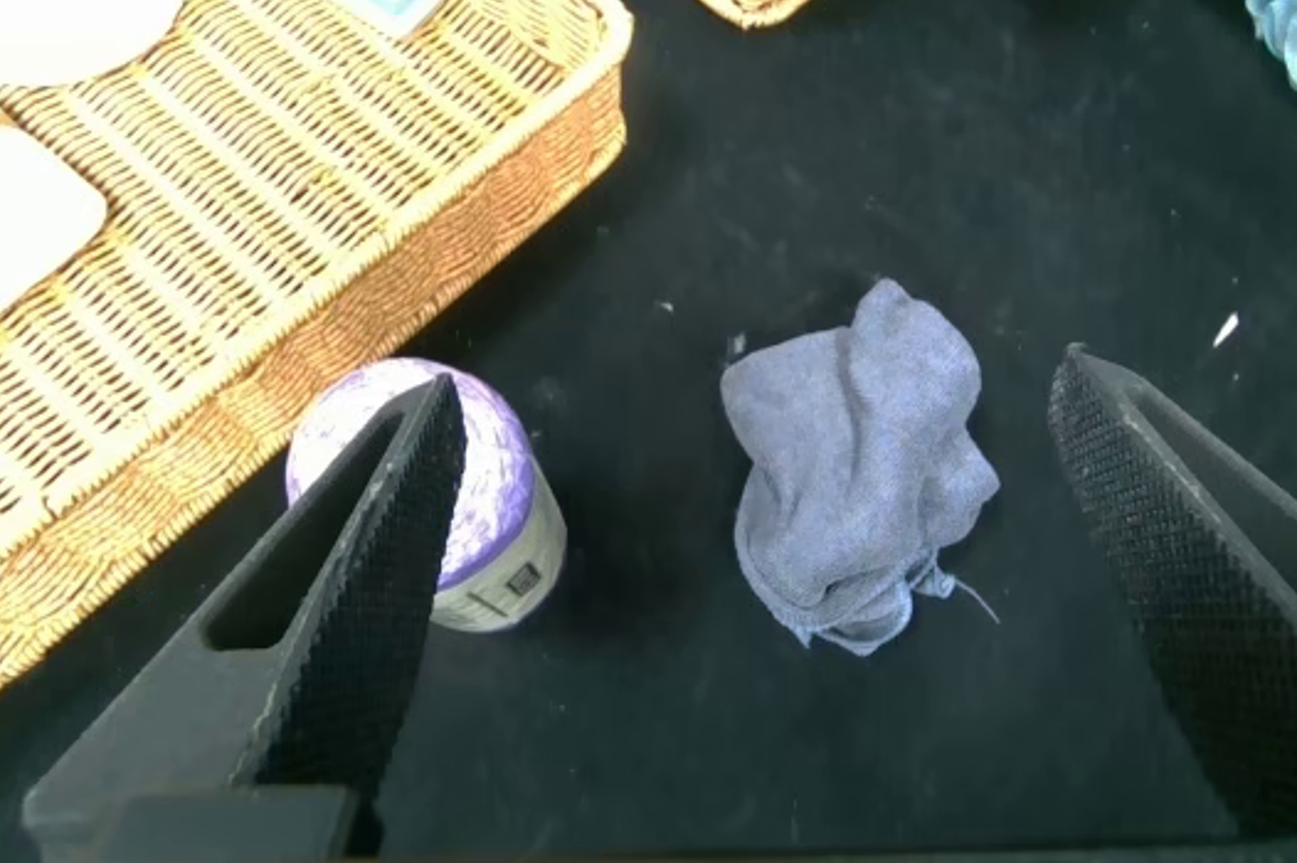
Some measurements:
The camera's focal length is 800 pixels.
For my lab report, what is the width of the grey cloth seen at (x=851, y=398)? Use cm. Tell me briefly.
8.7 cm
